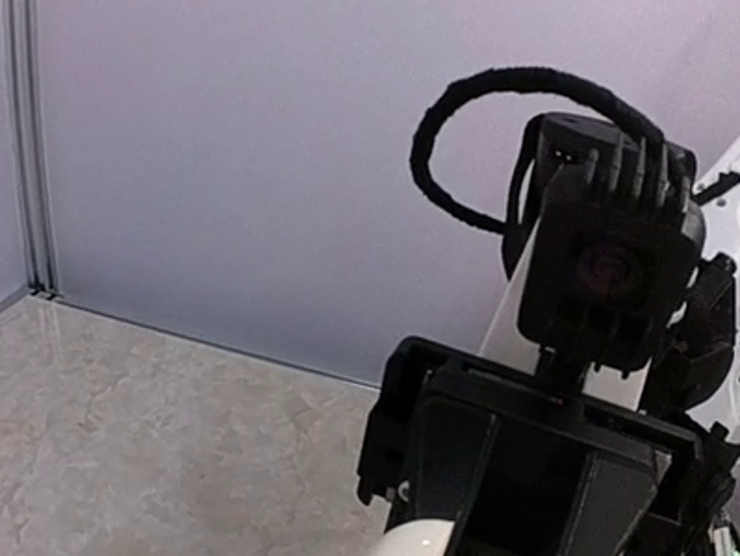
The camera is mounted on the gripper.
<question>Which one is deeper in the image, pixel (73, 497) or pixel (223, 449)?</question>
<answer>pixel (223, 449)</answer>
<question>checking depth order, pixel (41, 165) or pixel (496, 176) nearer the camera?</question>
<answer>pixel (496, 176)</answer>
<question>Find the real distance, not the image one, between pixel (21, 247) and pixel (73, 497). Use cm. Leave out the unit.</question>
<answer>44.9</answer>
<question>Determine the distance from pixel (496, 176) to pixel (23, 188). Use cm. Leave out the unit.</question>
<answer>59.2</answer>
